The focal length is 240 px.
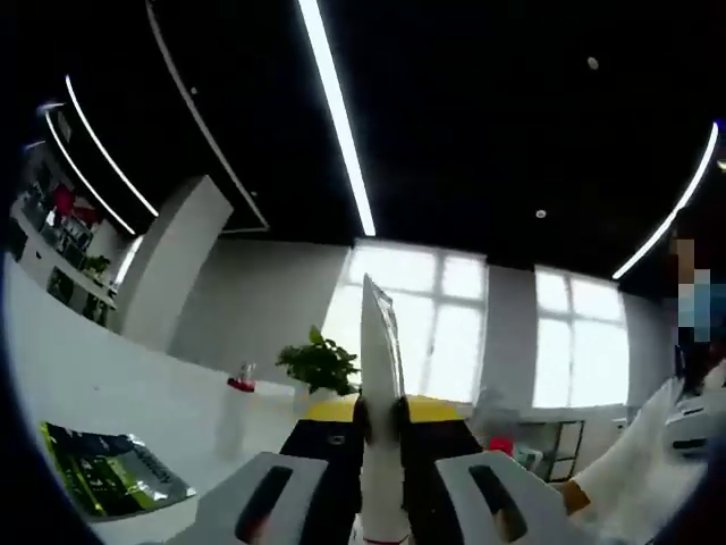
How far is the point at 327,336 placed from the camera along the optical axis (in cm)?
249.4

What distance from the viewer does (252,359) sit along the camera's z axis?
2439 millimetres

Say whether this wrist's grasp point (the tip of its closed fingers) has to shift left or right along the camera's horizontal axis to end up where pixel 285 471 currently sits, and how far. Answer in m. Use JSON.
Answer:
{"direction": "left", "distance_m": 0.022}

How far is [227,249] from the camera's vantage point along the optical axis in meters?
3.36

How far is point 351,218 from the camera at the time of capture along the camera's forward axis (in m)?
2.81

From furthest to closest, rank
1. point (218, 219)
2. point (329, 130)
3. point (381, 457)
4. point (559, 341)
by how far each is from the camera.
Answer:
point (218, 219) > point (559, 341) > point (329, 130) > point (381, 457)

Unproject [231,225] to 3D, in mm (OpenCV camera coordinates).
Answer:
(-2261, -958, 3247)

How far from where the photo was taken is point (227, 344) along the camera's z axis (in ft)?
8.37

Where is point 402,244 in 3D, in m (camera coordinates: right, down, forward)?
(0.346, -0.519, 2.993)

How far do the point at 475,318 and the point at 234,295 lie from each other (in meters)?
3.06

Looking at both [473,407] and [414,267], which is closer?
[473,407]

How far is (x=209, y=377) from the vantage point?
0.78 metres

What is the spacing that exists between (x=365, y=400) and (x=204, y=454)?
1.056 ft

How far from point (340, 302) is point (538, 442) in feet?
8.73

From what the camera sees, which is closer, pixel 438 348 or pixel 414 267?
pixel 438 348

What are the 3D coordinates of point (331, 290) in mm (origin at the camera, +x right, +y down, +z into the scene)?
(-491, 48, 2733)

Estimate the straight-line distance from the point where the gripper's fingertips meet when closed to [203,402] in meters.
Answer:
0.59

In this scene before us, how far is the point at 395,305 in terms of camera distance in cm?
260.7

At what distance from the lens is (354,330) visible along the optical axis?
2.50 m

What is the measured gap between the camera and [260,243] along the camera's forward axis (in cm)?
328.3

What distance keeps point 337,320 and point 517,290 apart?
211.6 centimetres

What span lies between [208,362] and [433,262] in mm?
3150

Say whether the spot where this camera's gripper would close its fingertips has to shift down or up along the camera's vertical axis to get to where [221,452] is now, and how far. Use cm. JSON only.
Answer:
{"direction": "down", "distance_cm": 20.0}

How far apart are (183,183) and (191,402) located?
3.19 m

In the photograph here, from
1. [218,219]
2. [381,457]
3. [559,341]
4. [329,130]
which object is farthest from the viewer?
[218,219]

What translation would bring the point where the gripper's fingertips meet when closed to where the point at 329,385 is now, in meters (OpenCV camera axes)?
(-0.178, 0.347, 0.769)

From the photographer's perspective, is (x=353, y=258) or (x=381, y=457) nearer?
(x=381, y=457)
